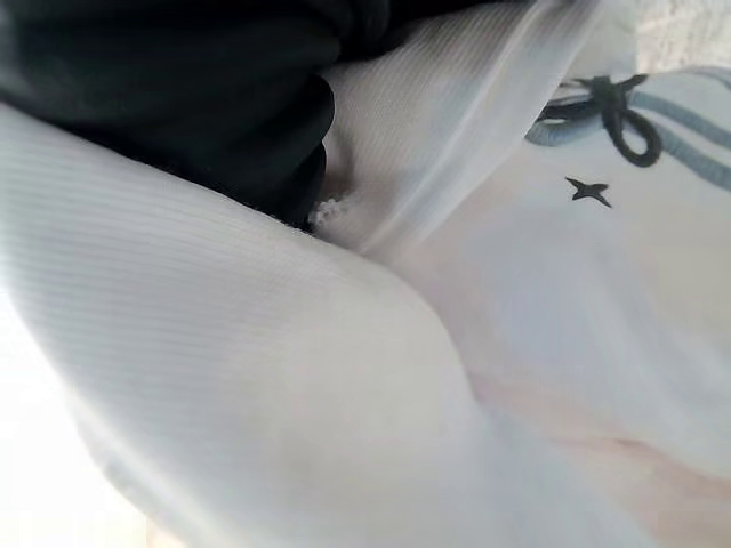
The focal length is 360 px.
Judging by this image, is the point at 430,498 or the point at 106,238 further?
the point at 430,498

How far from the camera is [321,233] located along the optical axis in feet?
0.256

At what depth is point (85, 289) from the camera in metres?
0.045

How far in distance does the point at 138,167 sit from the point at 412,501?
8.4cm

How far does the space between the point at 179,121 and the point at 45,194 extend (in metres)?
0.019

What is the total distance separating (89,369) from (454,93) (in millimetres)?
73

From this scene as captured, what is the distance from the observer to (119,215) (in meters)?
0.047

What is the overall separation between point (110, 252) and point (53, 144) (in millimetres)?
15

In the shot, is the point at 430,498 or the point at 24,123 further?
the point at 430,498

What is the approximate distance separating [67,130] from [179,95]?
0.015m

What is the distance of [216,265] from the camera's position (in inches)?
2.03

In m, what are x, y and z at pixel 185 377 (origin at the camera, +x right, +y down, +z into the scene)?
(-0.023, 0.012, 0.049)

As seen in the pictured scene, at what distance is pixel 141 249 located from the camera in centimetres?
4.8

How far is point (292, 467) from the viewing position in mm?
62

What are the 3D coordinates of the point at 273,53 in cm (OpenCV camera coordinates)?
(-1.1, -3.4, 5.1)

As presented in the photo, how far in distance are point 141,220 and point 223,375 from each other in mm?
24

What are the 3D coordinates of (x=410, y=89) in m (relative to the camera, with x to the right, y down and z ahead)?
(0.011, -0.038, 0.067)

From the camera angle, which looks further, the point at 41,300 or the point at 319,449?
the point at 319,449

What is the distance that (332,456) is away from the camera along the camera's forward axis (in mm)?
71

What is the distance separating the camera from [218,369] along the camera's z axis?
5.2cm

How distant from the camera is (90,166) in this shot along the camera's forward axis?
47 millimetres
